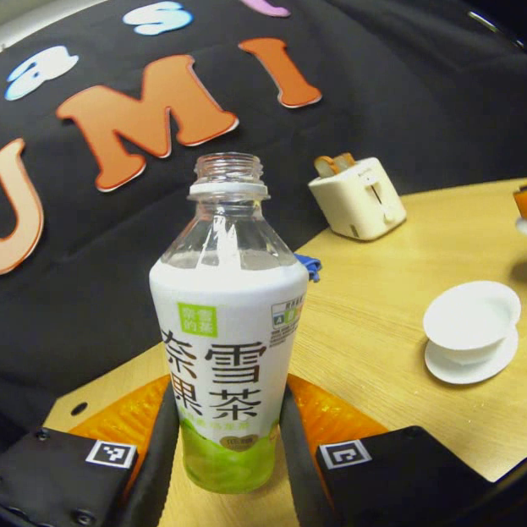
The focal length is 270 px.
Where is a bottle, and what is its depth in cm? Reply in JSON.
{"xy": [227, 275], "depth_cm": 7.7}
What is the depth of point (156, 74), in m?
0.49
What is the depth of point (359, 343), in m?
0.27
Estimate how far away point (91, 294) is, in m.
0.54
